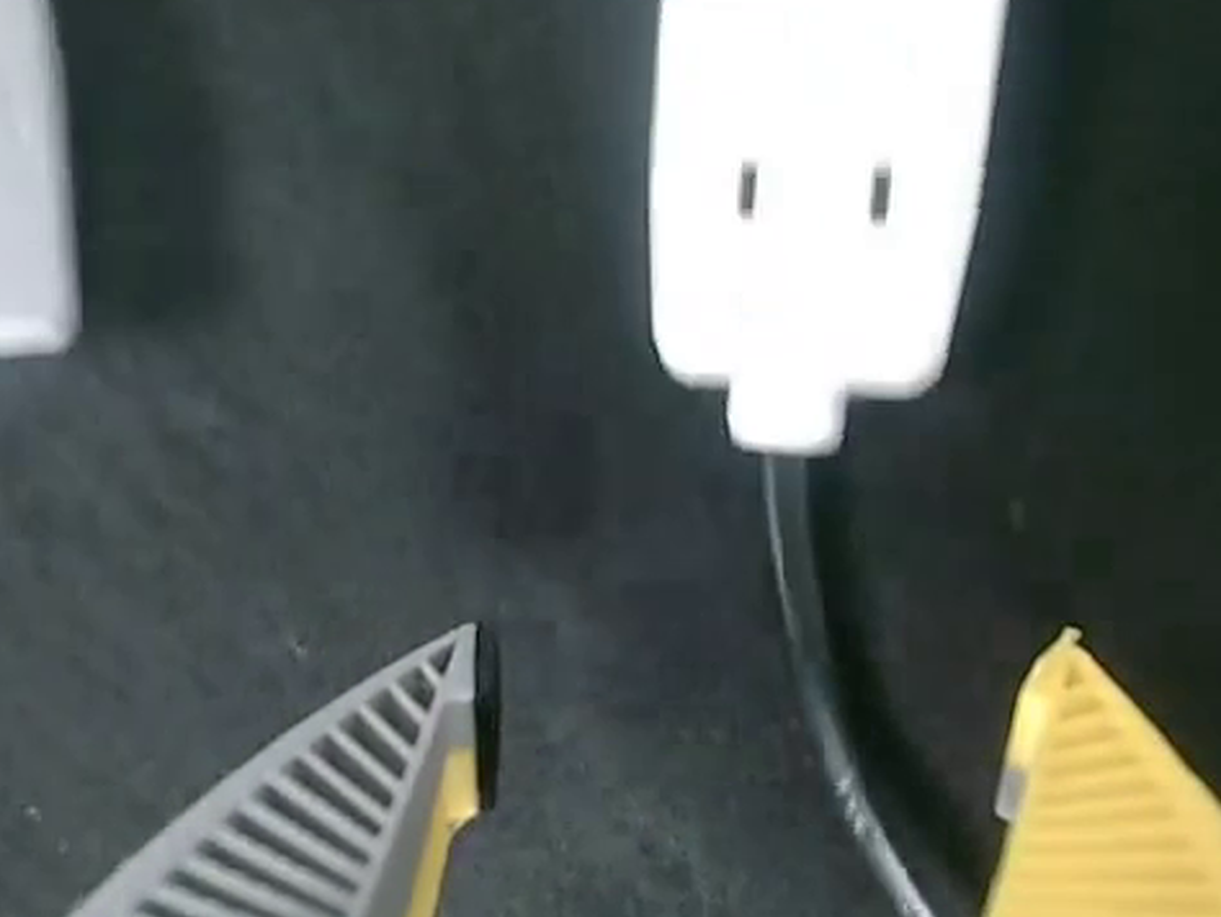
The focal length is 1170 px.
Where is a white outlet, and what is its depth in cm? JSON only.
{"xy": [835, 140], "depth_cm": 11.0}
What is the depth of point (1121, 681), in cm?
13.1
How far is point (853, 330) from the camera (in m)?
0.113
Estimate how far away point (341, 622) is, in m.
0.144
